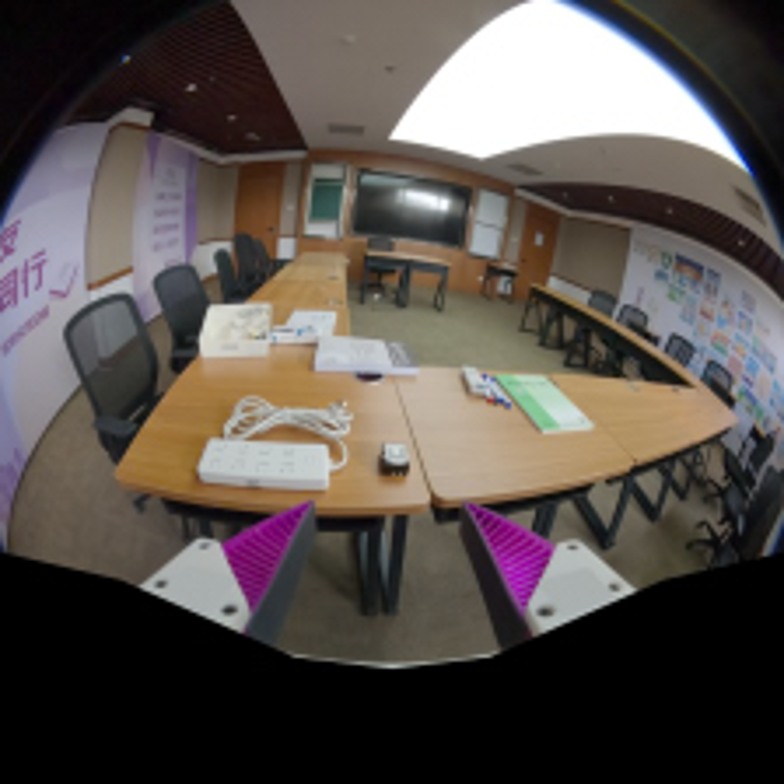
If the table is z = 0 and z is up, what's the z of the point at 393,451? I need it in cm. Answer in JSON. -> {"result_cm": 2.7}
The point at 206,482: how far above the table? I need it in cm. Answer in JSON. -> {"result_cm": 0.0}
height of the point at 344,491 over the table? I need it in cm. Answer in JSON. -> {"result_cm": 0.0}
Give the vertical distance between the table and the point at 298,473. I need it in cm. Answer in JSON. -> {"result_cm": 2.5}
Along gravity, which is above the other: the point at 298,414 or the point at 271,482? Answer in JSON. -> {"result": "point at 298,414"}
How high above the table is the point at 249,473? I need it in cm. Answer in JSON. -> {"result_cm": 2.6}
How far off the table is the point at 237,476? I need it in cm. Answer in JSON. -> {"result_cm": 2.3}
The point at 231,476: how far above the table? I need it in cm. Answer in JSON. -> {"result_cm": 2.3}
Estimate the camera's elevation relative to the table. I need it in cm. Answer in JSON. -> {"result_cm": 37.7}
